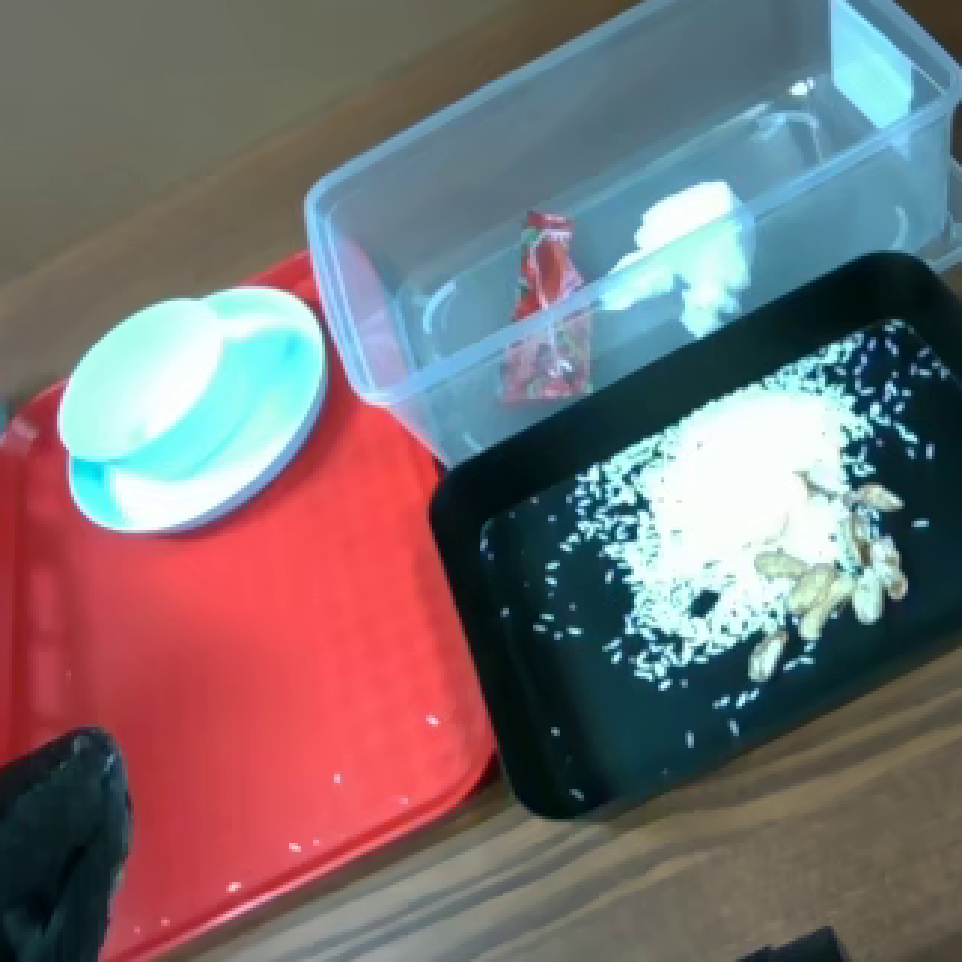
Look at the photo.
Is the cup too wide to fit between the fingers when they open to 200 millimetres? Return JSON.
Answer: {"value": false}
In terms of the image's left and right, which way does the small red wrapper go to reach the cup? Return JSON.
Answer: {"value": "left"}
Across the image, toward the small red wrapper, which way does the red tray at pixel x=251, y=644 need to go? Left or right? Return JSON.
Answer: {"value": "right"}
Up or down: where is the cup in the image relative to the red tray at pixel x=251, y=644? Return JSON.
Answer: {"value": "up"}
